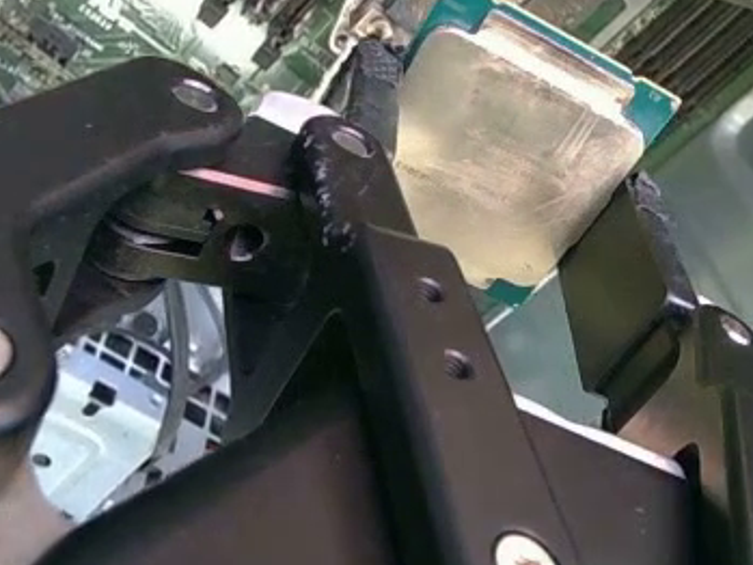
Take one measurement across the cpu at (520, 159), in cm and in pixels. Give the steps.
Real size ≈ 4.1 cm
Endpoints: (400, 87), (602, 208)
Size in the image = √((602 − 400)² + (208 − 87)²) = 235 px
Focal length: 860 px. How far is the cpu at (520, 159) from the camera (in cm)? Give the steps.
Depth = focal length × real size / size in the image = 860 × 4.1 / 235 = 15.0 cm
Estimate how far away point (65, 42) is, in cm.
27.7
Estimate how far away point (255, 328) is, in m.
0.107
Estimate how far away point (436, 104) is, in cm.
13.8
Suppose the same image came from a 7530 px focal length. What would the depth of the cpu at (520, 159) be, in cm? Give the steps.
Depth = focal length × real size / size in the image = 7530 × 4.1 / 235 = 131.4 cm
